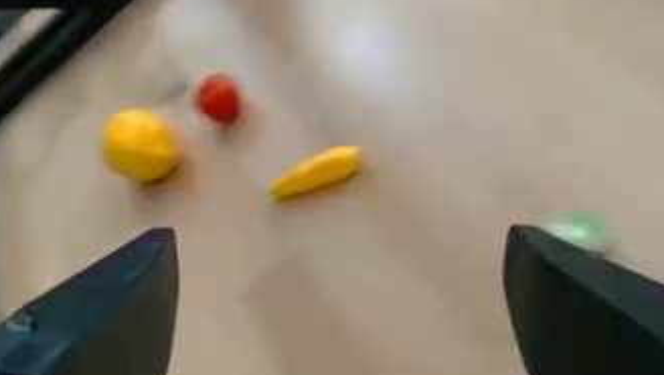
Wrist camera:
**Question:** Between pixel 642,94 and pixel 171,43, how much farther out is the latter in millimetres?
**Answer:** ~286 mm.

**Question:** What is the depth value of pixel 422,296 in millimetres?
**Answer:** ~333 mm.

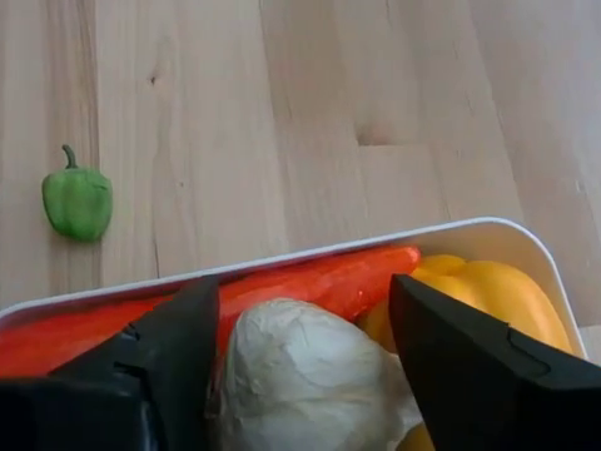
**Question:** Between pixel 26,49 and pixel 381,40, how much farther out is the latter in millimetres?
**Answer:** ~49 mm.

**Question:** What is the depth value of pixel 297,317 in millimetres?
**Answer:** ~100 mm.

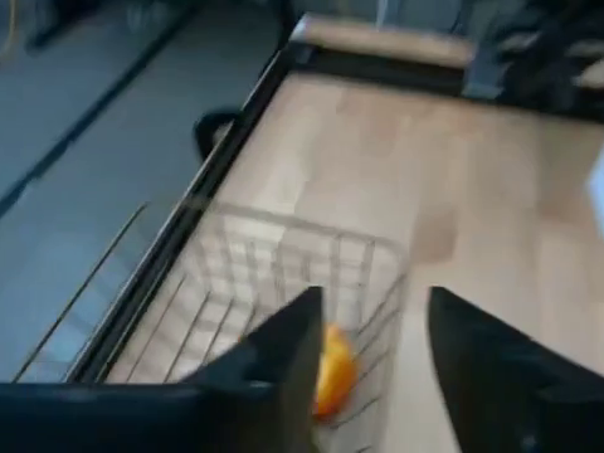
**Question:** Between pixel 200,312 and pixel 539,183, how much farther out is the latter in millimetres?
**Answer:** ~73 mm.

**Question:** What is the depth value of pixel 554,365 in millimetres?
**Answer:** ~60 mm.

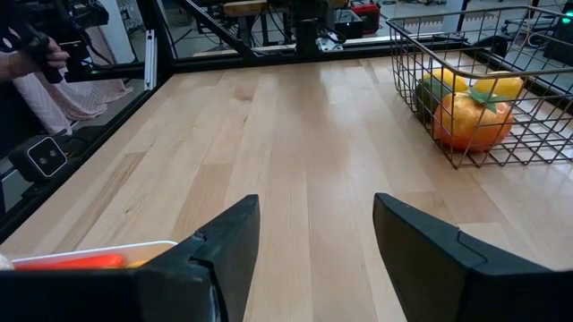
**Question:** Between pixel 458,99 and pixel 45,92, how much farther out is the latter in millimetres?
**Answer:** ~2134 mm.

**Question:** What is the depth value of pixel 195,211 in millimetres?
**Answer:** ~311 mm.

